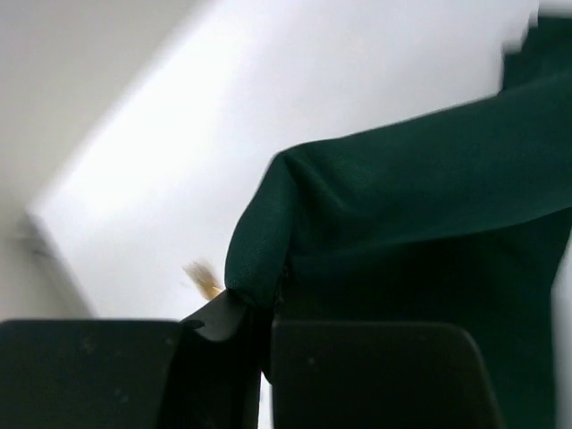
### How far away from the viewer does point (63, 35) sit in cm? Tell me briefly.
From the lens, point (63, 35) is about 41.1 cm away.

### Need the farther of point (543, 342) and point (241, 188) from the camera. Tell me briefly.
Between point (543, 342) and point (241, 188), the greater distance from the camera belongs to point (241, 188).

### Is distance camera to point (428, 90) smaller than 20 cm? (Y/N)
N.

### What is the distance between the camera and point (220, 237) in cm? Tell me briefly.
Along the camera's viewing axis, point (220, 237) is 46.4 cm out.

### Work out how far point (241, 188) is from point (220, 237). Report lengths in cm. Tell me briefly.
The real-world distance between point (241, 188) and point (220, 237) is approximately 7.1 cm.

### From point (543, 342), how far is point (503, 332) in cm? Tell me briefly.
In the real scene, point (543, 342) and point (503, 332) are separated by 4.2 cm, point to point.

